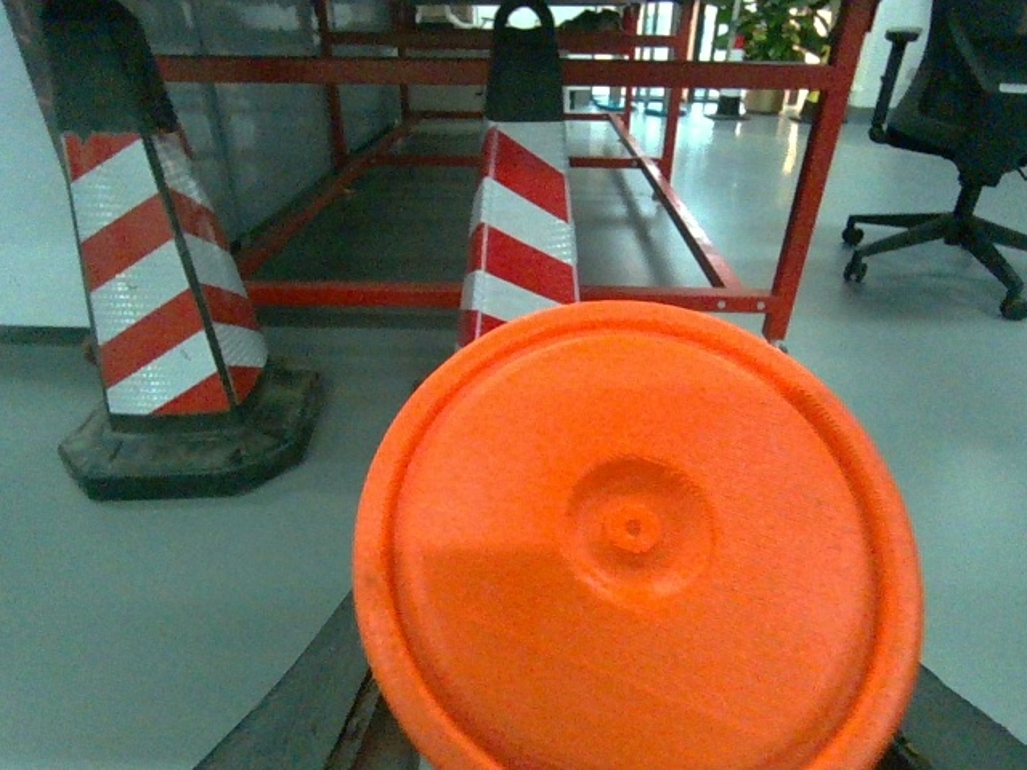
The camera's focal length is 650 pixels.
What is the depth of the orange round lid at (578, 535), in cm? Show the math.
True size ≈ 5.4 cm
Edges: (357, 535), (910, 535)
Size in the image = 910 - 357 = 553 px
Depth = focal length * true size / size in the image = 650 * 5.4 / 553 = 6.3 cm
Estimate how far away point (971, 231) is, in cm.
178.7
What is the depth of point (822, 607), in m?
0.062
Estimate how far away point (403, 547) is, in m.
0.063
